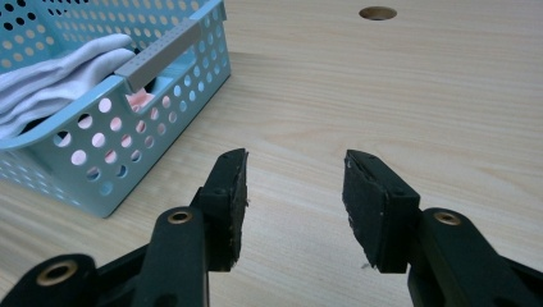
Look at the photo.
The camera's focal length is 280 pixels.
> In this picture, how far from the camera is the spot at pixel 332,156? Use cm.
21.3 cm.
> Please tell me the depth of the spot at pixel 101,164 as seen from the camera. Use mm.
175 mm.
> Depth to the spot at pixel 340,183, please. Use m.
0.195 m.
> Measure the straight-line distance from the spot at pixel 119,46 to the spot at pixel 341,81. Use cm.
22.9 cm.
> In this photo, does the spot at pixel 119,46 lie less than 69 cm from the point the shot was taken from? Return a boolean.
True
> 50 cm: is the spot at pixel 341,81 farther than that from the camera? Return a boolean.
False
